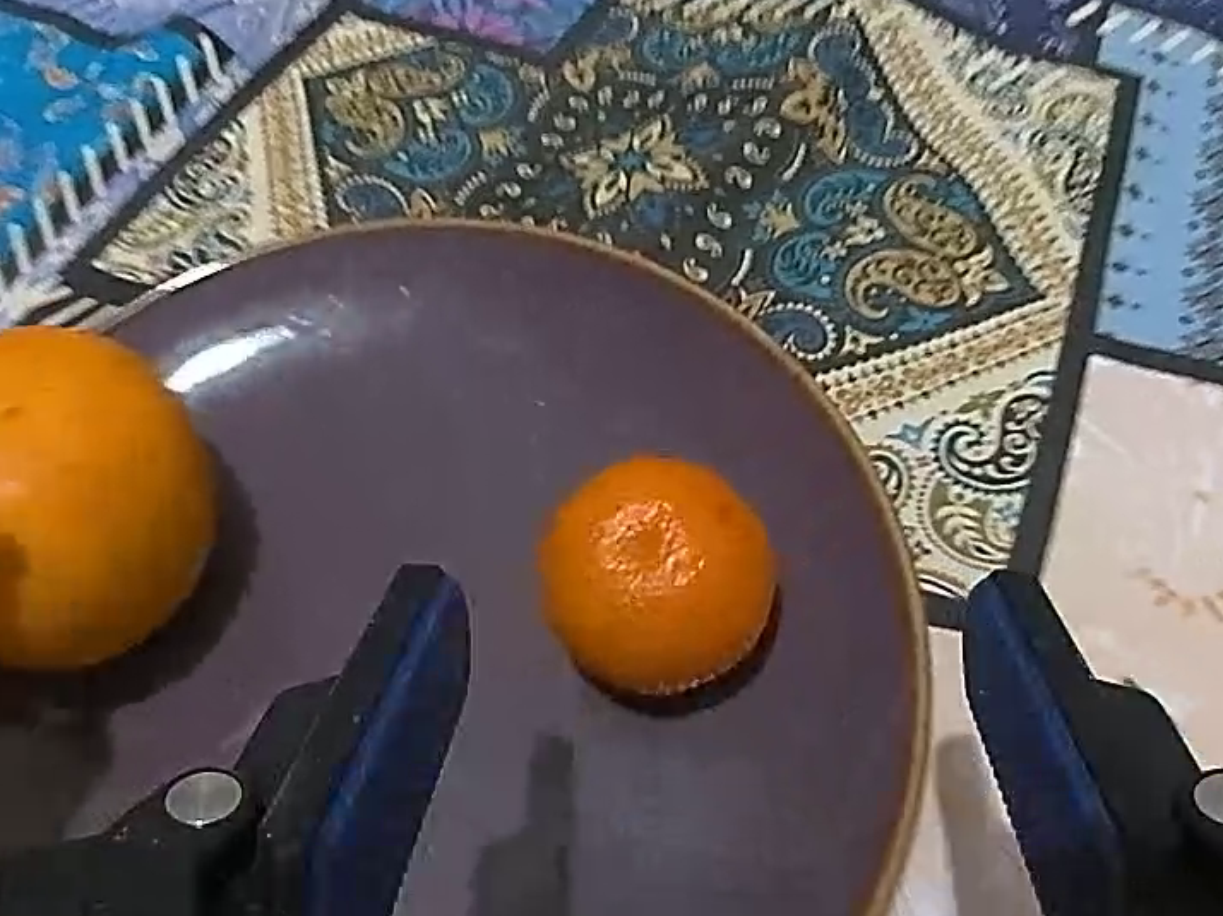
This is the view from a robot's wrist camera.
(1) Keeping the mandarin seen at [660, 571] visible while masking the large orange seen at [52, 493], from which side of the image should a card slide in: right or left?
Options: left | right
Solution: left
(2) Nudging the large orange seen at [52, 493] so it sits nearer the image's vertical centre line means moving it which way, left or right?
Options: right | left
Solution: right
